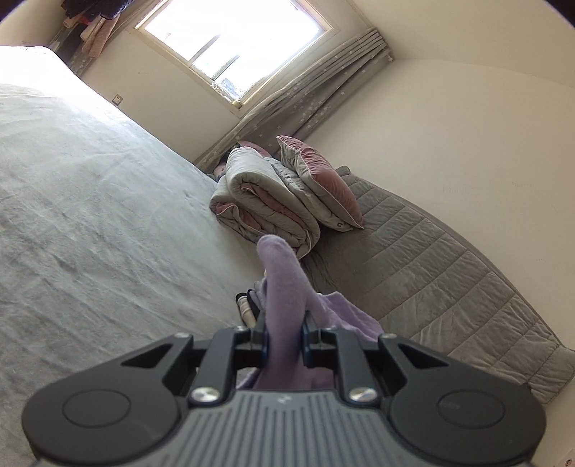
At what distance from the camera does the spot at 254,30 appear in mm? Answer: 1939 mm
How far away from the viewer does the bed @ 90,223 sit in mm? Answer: 427 mm
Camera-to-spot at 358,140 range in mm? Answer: 1943 mm
